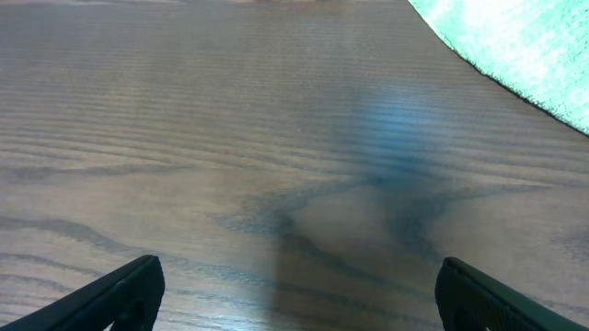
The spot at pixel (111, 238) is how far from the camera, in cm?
20.6 cm

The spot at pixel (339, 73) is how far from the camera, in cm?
24.7 cm

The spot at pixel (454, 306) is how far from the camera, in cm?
8.3 cm

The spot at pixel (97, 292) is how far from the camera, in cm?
6.9 cm

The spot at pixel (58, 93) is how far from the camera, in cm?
26.8 cm

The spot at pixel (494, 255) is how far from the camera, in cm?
18.0 cm

